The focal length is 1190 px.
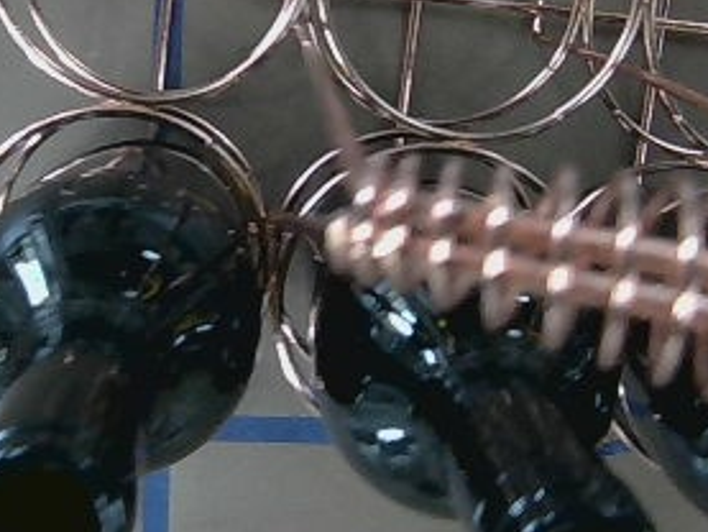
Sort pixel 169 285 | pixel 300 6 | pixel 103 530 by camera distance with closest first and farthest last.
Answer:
pixel 103 530
pixel 169 285
pixel 300 6

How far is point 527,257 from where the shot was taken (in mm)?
112

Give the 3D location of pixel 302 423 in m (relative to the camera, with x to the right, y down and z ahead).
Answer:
(-0.019, 0.058, 0.443)

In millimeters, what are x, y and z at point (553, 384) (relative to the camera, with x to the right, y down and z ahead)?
(41, 24, 250)

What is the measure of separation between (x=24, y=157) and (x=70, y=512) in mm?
256

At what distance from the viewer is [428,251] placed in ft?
0.373

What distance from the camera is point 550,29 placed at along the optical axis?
426 millimetres

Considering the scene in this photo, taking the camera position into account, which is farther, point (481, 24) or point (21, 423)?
point (481, 24)

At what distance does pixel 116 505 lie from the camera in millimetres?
180

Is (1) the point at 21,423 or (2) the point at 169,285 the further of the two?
(2) the point at 169,285

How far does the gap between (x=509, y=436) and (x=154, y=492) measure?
0.825 ft

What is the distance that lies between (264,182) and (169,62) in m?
0.054

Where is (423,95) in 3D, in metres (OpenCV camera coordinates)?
(0.024, -0.061, 0.425)

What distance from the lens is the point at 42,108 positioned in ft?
1.359

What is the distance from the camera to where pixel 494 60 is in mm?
426

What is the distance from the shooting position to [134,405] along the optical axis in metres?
0.204

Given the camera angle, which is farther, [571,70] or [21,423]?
[571,70]

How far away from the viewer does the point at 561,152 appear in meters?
0.433

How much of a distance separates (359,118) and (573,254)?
12.54 inches

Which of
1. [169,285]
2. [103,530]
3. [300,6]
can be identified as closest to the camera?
[103,530]

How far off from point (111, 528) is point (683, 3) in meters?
0.322

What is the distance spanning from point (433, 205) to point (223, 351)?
0.511ft

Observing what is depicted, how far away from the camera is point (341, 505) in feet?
1.475
